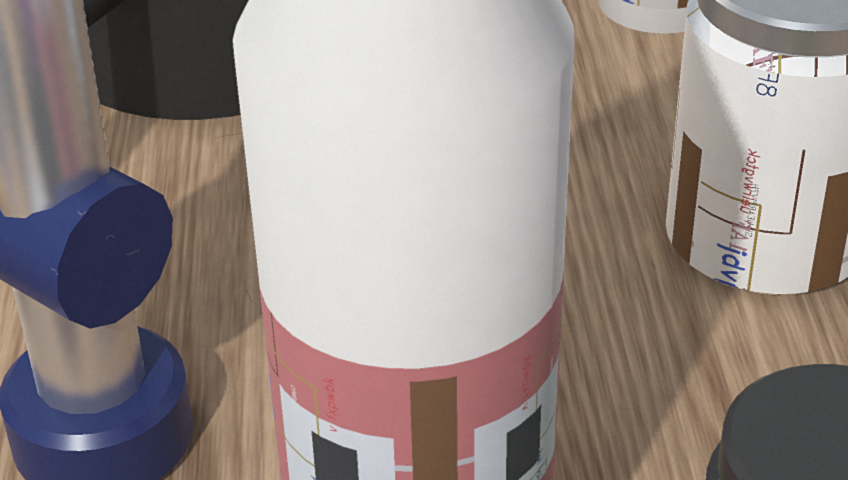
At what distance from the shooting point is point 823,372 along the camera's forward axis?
0.419 m

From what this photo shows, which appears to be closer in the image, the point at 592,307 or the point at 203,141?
the point at 592,307

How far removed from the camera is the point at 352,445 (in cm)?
44.4

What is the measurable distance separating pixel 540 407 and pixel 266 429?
19.1cm

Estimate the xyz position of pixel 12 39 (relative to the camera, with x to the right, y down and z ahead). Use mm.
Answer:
(-126, -61, 481)

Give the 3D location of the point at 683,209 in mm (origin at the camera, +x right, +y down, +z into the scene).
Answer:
(111, -13, 676)

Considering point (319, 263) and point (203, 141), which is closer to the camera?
point (319, 263)

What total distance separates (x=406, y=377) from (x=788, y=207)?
0.271 metres

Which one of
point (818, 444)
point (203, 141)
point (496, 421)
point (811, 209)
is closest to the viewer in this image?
point (818, 444)

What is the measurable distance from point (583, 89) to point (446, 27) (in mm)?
444

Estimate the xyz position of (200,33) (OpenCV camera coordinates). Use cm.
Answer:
(-10.8, -10.0, 75.9)

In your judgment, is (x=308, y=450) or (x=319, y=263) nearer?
(x=319, y=263)

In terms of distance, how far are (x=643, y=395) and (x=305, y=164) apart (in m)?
0.282

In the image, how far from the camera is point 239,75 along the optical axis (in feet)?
1.306

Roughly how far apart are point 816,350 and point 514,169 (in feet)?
0.986

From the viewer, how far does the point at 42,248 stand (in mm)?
518

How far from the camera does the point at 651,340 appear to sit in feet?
2.154

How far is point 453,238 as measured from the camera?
39.5 cm

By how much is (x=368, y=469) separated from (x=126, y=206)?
0.462ft

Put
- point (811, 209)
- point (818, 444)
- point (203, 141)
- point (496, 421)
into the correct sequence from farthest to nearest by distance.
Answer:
1. point (203, 141)
2. point (811, 209)
3. point (496, 421)
4. point (818, 444)

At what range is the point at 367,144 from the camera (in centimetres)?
37.6

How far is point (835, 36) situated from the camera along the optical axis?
59.4cm

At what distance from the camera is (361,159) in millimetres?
379
